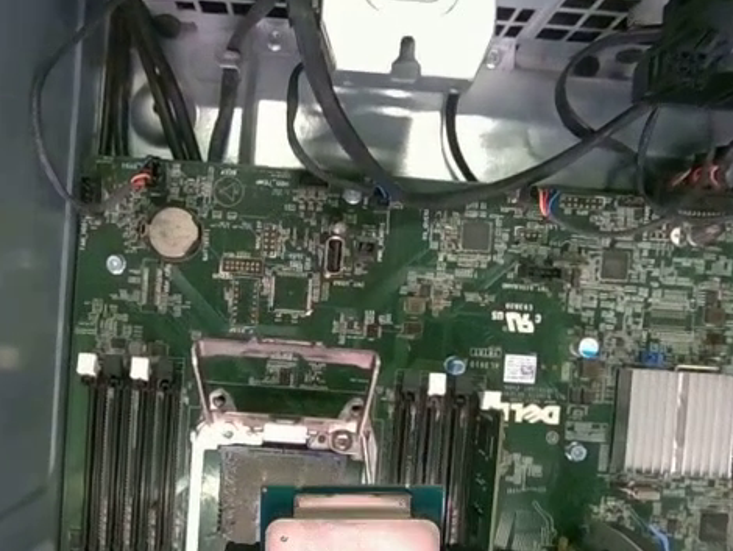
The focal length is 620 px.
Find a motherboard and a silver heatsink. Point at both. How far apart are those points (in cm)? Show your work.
Motherboard: pixel (593, 389), depth: about 25.6 cm
Silver heatsink: pixel (677, 415), depth: about 24.7 cm
Gap across the image: about 3.2 cm
Depth gap = 25.6 - 24.7 = 0.9 cm
Total distance = sqrt(gap across the image^2 + depth gap^2) = sqrt(3.2^2 + 0.9^2) = 3.3 cm
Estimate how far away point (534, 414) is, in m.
0.26
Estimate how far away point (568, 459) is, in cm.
25.7
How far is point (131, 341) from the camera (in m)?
0.26
